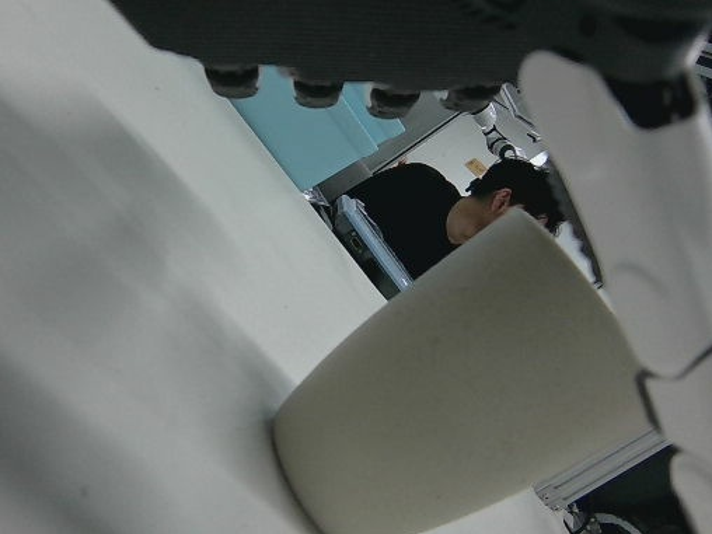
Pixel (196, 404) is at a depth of 18.2 cm.
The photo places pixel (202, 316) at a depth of 22.3 cm.
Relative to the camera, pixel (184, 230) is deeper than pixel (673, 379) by 17.4 cm.
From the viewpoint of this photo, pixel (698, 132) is 7.4 cm away.
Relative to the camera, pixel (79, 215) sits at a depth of 18.4 cm.
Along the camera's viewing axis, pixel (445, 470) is 18.4 cm out.
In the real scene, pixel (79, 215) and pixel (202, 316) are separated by 5.8 cm, point to point.
